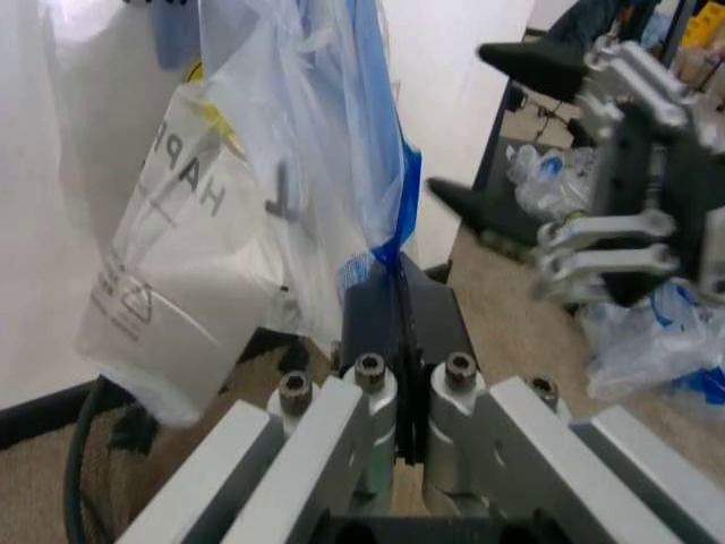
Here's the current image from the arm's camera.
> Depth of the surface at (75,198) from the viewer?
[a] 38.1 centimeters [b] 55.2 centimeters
[a]
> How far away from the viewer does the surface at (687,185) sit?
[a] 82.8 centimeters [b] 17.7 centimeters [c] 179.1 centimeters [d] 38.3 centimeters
[b]
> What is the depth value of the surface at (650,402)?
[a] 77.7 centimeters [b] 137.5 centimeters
[a]
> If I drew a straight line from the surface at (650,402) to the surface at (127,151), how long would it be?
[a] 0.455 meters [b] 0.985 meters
[b]
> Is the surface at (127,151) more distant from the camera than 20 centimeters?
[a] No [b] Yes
[b]
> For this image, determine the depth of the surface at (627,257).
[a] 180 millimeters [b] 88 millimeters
[a]
